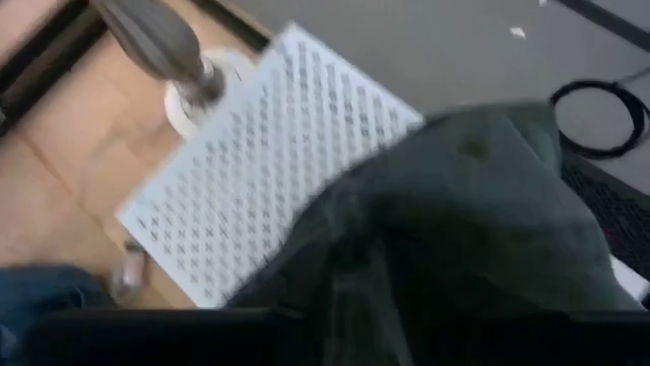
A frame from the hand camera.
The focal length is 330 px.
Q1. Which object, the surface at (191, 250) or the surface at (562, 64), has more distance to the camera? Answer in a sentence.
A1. In this photo, of the surface at (191, 250) and the surface at (562, 64), the more distant one is the surface at (562, 64).

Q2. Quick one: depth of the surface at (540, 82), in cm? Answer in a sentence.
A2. Measured from the camera, the surface at (540, 82) is 115.8 cm away.

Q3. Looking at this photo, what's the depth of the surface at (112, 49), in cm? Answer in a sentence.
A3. In camera coordinates, the surface at (112, 49) has a depth of 46.3 cm.

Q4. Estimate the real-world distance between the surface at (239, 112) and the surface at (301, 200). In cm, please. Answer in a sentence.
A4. The distance of the surface at (239, 112) from the surface at (301, 200) is about 8.9 cm.

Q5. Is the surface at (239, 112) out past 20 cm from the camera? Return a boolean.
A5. True

